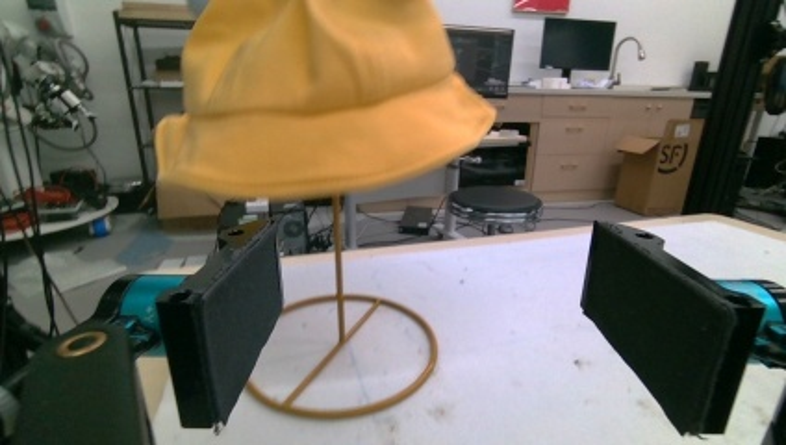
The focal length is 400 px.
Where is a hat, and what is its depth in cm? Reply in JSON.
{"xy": [325, 95], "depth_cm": 20.3}
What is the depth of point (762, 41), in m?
1.152
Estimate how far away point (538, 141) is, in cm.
285.8
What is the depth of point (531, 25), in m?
3.168
